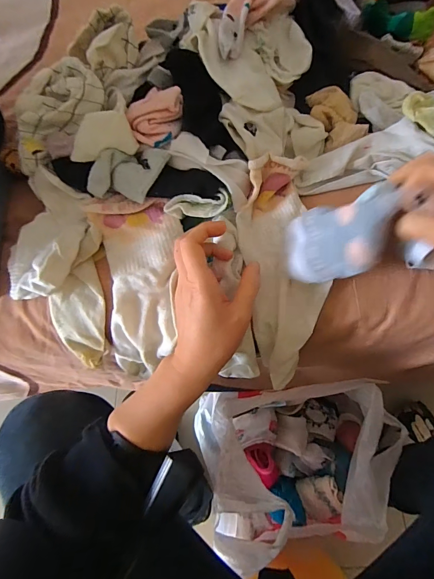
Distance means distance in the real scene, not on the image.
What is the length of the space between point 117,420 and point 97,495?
5.9cm

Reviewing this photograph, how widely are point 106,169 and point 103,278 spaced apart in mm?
117

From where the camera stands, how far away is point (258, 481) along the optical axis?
0.474 m

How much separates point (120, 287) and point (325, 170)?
10.28 inches

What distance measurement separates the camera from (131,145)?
350 mm

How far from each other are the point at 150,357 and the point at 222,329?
0.394ft

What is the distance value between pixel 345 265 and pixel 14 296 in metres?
0.336

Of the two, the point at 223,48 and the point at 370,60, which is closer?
the point at 223,48

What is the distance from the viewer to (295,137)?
0.384 meters

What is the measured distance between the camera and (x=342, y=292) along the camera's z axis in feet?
1.151

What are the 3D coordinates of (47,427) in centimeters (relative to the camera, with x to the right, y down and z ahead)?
(-17.6, 14.3, 36.5)

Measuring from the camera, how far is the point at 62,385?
588 millimetres

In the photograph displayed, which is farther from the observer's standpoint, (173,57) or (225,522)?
(225,522)

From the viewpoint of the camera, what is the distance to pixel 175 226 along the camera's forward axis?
0.364 metres

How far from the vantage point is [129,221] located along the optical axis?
0.368 meters

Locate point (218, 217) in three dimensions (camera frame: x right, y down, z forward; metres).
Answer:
(0.002, -0.079, 0.360)

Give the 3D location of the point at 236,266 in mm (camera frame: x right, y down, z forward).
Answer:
(21, -25, 363)

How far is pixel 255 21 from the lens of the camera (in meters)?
0.364

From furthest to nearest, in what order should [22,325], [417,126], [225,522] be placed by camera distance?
[225,522] > [22,325] > [417,126]

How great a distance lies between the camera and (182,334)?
32.4cm

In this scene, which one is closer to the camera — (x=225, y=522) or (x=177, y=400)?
(x=177, y=400)

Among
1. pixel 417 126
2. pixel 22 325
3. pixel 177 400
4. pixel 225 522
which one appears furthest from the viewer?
pixel 225 522

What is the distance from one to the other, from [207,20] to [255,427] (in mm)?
637
